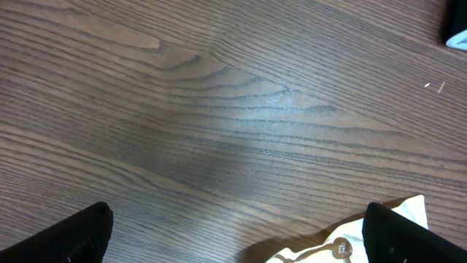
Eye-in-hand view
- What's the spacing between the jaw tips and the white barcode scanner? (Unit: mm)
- about 287 millimeters
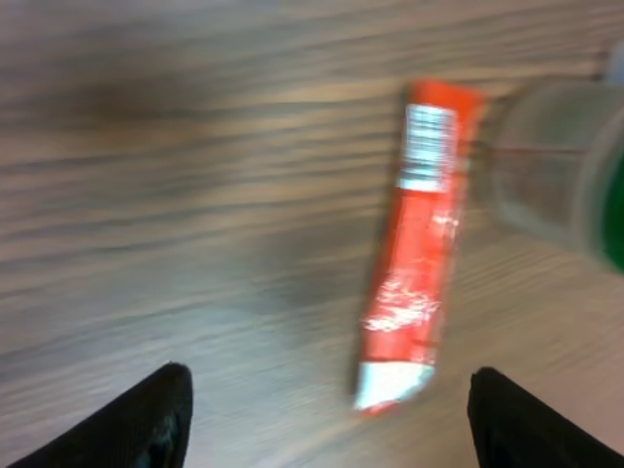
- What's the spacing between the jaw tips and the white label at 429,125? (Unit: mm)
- about 116 millimeters
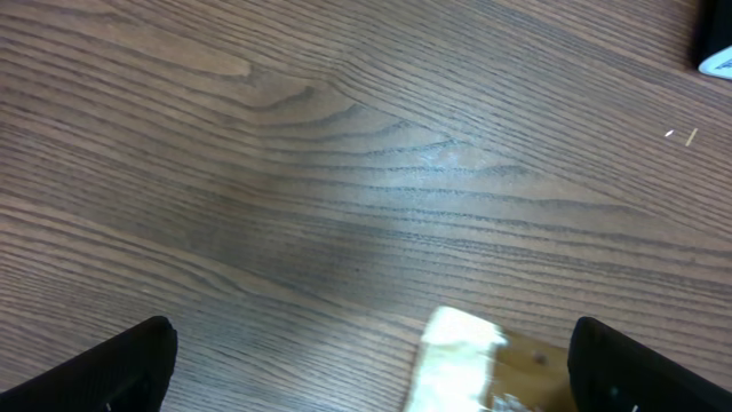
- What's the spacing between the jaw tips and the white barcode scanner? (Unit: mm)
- about 288 millimeters
